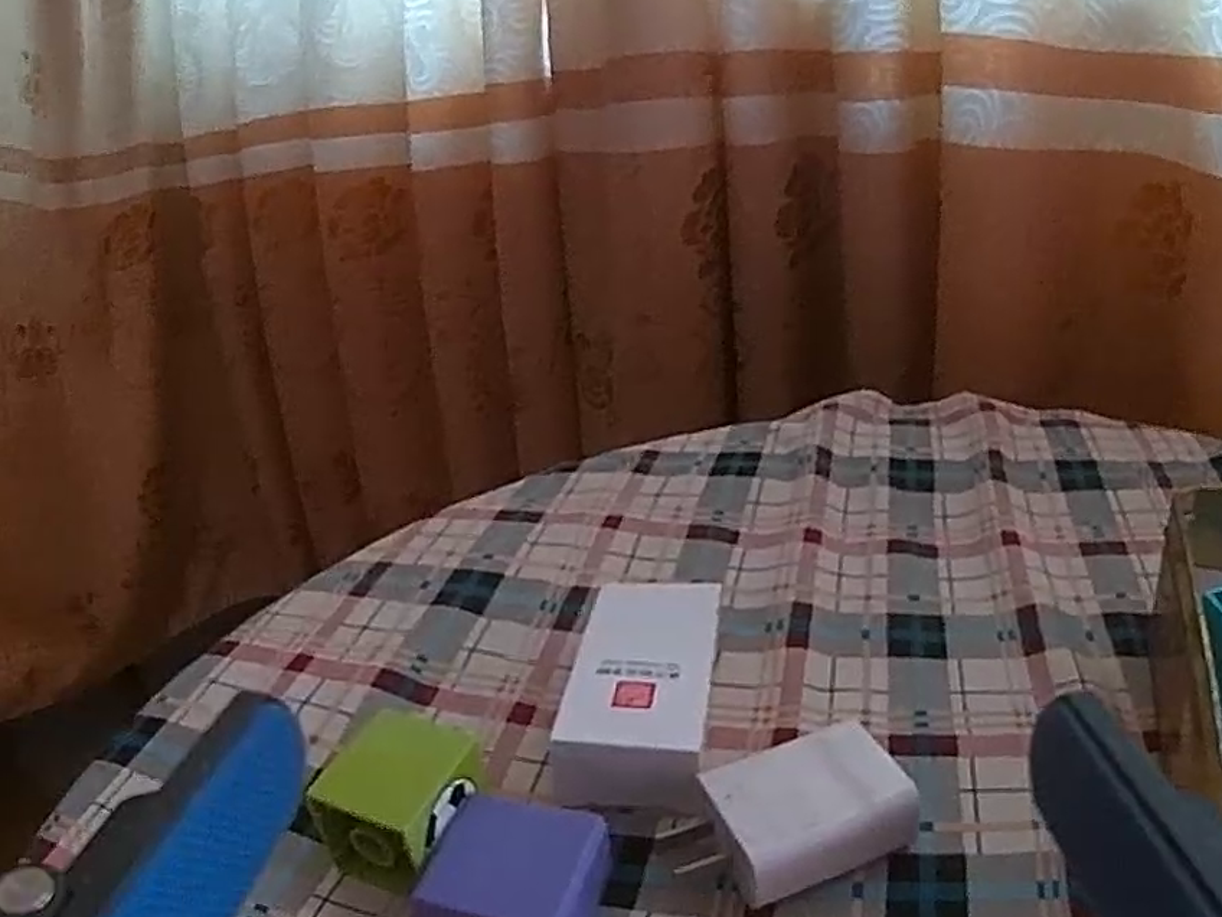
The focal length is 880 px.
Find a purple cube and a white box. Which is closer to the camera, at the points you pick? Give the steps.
Purple cube: at (516, 877), depth ≈ 18.7 cm
White box: at (629, 734), depth ≈ 22.3 cm
Compare the depths: 18.7 < 22.3
Closer: purple cube
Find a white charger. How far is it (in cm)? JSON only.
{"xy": [820, 806], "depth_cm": 20.0}
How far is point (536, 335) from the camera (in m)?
0.728
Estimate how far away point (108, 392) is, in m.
0.968
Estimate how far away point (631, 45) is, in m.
0.546
